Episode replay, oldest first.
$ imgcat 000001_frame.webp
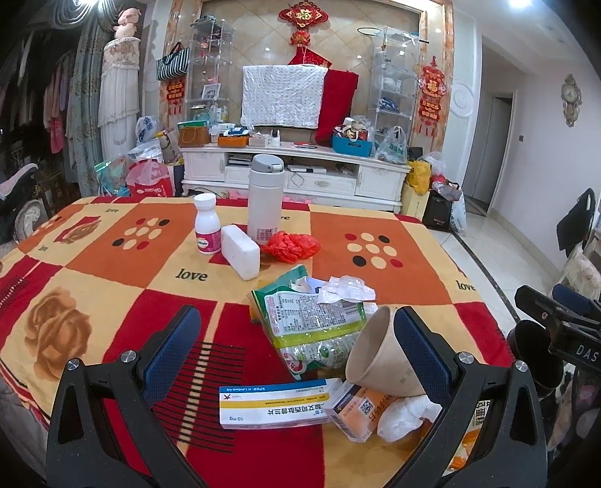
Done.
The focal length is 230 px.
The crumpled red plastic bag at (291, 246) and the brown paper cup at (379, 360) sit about 26 cm from each other.
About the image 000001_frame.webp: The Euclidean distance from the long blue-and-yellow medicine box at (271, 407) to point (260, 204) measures 32 cm.
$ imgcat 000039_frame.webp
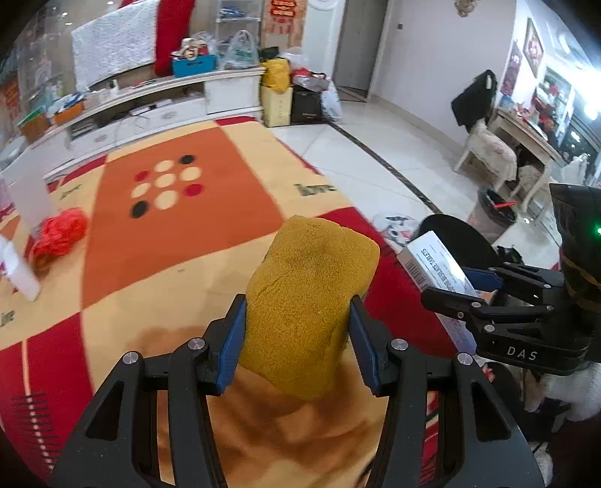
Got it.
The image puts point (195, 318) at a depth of 18 cm.
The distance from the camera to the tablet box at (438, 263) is 17 cm.
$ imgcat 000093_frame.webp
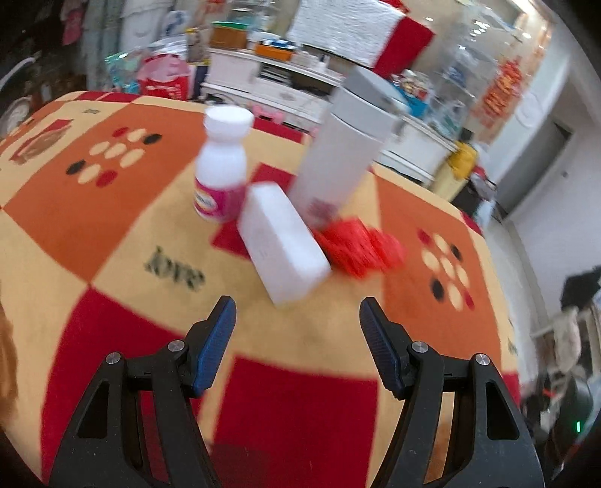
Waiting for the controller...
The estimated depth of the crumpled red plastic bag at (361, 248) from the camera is 21 cm.
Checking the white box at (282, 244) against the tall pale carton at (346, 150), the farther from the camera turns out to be the tall pale carton.
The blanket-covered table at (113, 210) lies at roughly 18 cm from the camera.
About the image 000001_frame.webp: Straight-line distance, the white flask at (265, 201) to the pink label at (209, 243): 13 cm.
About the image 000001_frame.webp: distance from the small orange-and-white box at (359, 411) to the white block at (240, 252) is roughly 26 cm
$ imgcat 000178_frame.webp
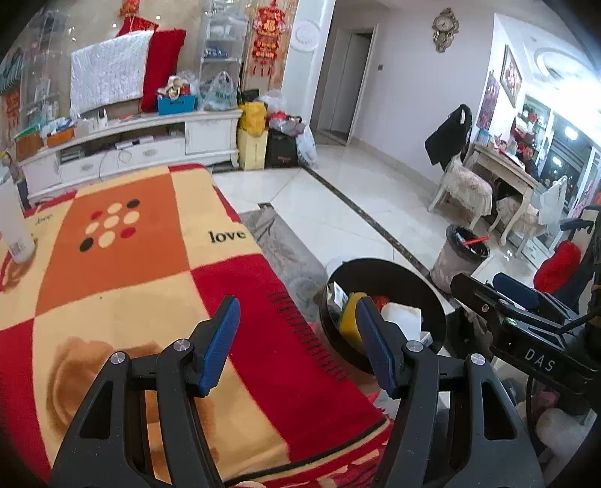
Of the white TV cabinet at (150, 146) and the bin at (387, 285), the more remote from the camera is the white TV cabinet.
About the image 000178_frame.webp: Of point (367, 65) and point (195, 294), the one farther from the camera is point (367, 65).
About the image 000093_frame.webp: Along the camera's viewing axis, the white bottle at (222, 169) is 18 cm out.
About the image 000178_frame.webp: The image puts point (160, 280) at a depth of 25 cm.
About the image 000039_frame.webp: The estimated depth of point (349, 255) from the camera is 13 cm.
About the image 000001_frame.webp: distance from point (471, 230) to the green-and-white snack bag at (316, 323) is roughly 257 cm
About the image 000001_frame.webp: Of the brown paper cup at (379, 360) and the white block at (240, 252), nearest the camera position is the brown paper cup.
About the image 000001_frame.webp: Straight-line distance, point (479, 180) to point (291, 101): 349 cm.
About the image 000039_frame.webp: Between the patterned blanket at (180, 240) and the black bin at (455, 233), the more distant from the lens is the black bin.
